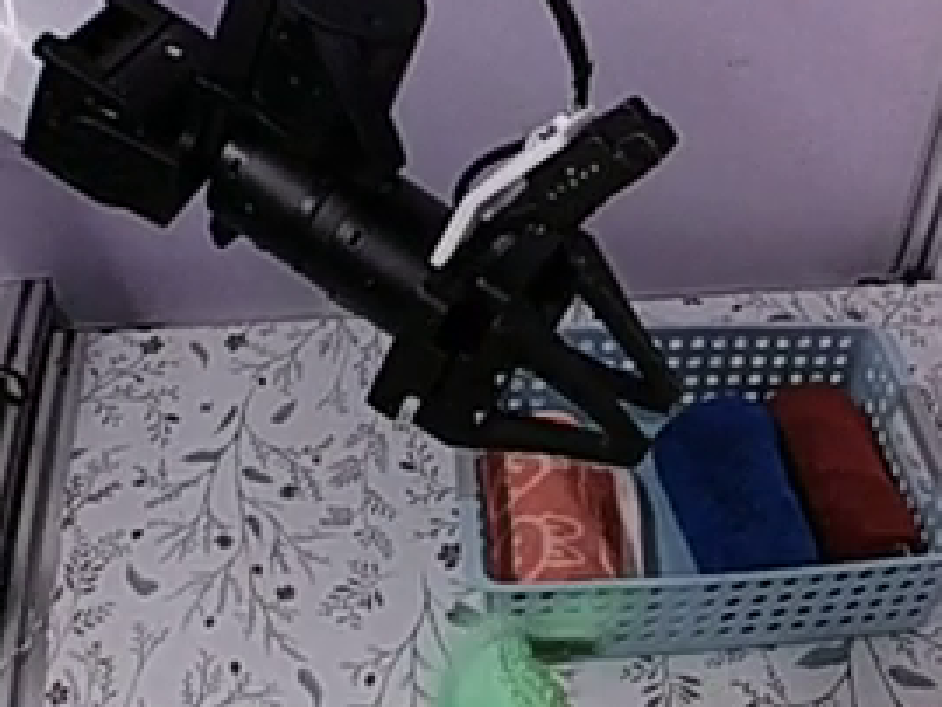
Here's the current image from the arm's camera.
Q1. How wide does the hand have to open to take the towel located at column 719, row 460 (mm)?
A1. Around 70 mm, I'd say.

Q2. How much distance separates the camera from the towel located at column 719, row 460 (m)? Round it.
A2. The towel located at column 719, row 460 sits about 0.72 m away.

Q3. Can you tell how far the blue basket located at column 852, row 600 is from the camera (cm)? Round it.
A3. The camera is 66 cm from the blue basket located at column 852, row 600.

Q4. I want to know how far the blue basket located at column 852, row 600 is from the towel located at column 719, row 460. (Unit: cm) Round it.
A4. ~12 cm

